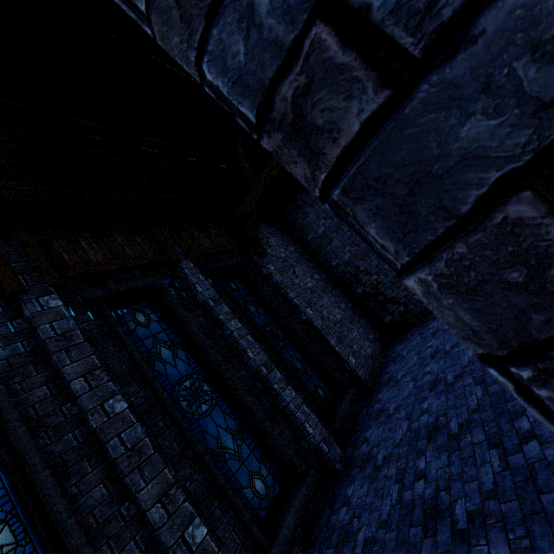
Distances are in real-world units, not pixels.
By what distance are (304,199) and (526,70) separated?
11943mm

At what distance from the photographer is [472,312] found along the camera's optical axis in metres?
0.44

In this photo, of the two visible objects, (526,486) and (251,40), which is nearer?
(251,40)

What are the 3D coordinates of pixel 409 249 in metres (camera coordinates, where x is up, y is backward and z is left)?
(0.05, -0.47, -0.23)

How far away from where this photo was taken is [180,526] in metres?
3.47

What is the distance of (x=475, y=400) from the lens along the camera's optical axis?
4457 millimetres

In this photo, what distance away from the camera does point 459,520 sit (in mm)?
3002

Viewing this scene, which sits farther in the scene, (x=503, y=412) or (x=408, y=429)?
(x=408, y=429)

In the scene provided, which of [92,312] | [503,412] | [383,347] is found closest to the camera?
[503,412]

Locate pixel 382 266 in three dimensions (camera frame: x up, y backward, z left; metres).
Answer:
(0.42, -10.82, -4.11)

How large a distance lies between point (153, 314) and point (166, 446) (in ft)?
8.63

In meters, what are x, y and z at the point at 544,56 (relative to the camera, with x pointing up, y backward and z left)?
(0.27, -0.34, -0.33)

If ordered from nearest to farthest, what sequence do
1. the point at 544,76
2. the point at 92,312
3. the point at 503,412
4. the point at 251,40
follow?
the point at 544,76, the point at 251,40, the point at 503,412, the point at 92,312

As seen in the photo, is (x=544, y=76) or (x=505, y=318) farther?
(x=505, y=318)

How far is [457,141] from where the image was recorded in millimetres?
401

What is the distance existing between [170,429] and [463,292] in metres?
5.02

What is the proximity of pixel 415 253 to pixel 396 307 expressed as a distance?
448 inches

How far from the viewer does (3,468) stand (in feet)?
10.7

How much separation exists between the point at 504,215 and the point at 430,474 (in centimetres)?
481

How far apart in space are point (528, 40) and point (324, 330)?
862 centimetres

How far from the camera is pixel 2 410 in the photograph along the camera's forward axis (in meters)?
3.36

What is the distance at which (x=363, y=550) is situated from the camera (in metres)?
3.61

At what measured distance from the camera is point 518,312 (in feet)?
1.33
